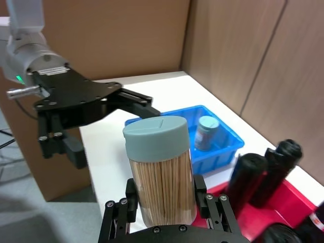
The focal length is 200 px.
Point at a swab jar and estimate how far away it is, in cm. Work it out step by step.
Location: (161, 167)
Opposite edges: (133, 176), (191, 168)
Span in pixels = sqrt((191 - 133)^2 + (176 - 168)^2) = 59 px
Physical span: about 4.1 cm
Distance = focal length * physical span / span in pixels = 200 * 4.1 / 59 = 13.9 cm
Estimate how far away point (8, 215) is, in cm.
96.2
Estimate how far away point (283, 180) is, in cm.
35.4
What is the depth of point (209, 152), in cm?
52.0
